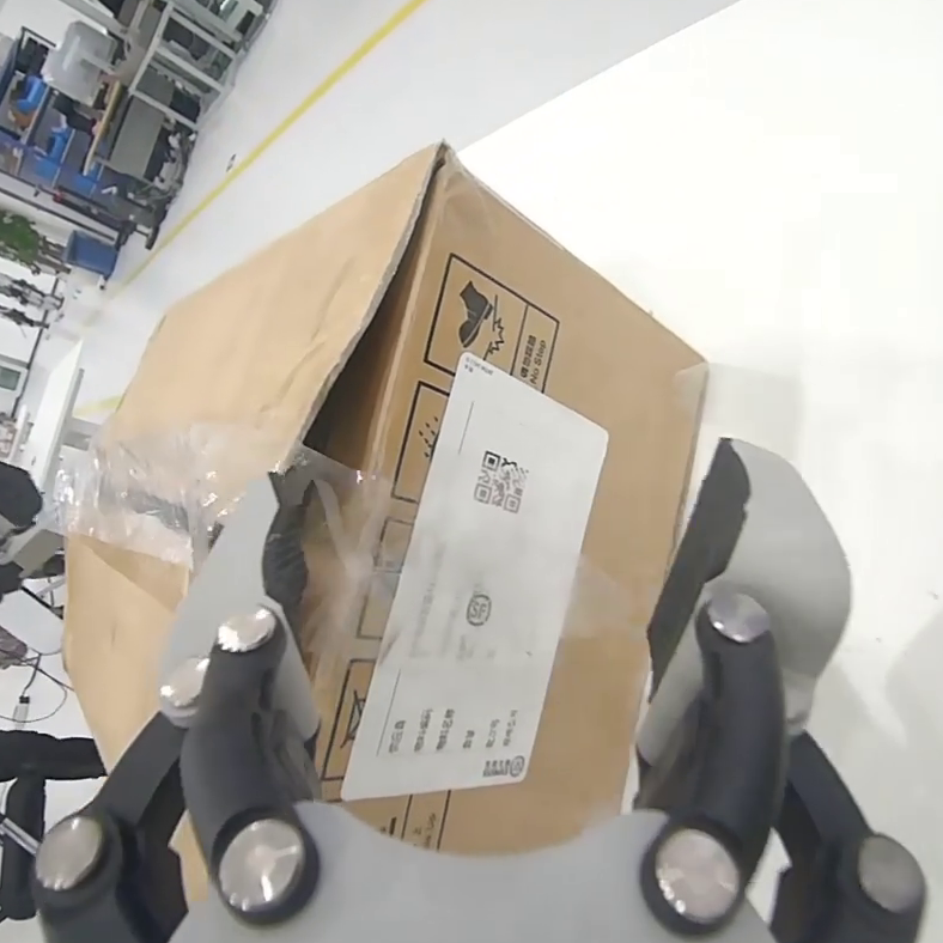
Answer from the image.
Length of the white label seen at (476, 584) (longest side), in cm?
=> 13.2 cm
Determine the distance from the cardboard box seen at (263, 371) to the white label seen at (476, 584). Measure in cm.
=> 9.3 cm
